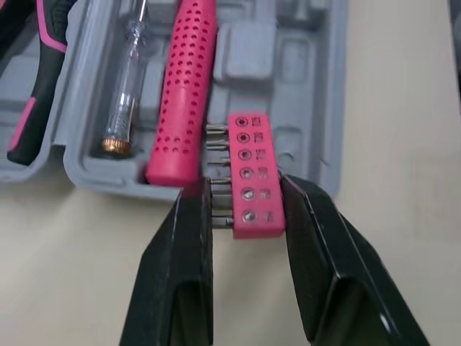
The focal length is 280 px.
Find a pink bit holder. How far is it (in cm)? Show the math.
Position in the image: (248, 144)
Edges: (231, 177), (278, 174)
Apparent span = sqrt((278 - 231)**2 + (177 - 174)**2) = 47 px
Real span ~ 1.7 cm
Depth = focal length * real span / apparent span = 280 * 1.7 / 47 = 10.1 cm
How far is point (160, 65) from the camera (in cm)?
14.3
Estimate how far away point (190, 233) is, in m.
0.066
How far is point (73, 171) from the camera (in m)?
0.121
